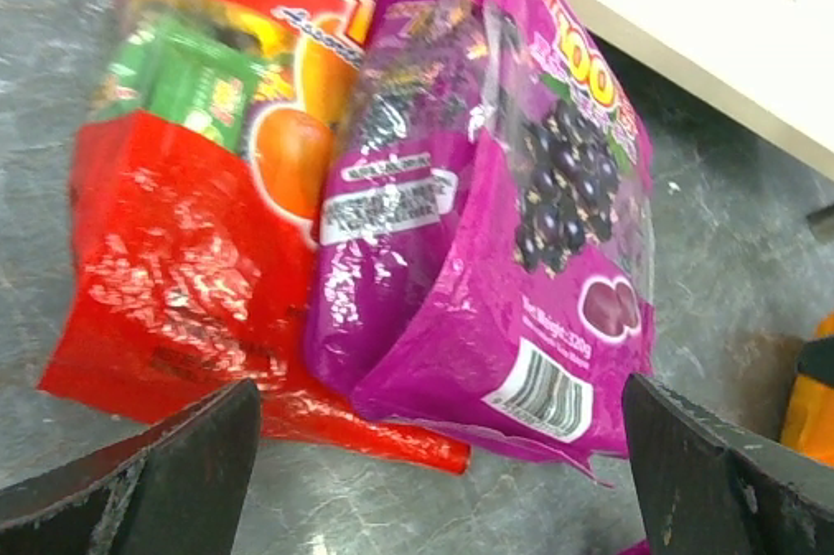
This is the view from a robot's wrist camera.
- How far is the orange bag near 205,142 beyond where the jaws currently end, along the gripper axis?
- 0.065 metres in the pointing direction.
- What left-right shift would put the TCP in line with the orange bag near 205,142?
- It's 0.063 metres left.
- How much lateral travel brings the tool tip in line with the purple candy bag near 483,312?
- I'd say 0.011 metres right.
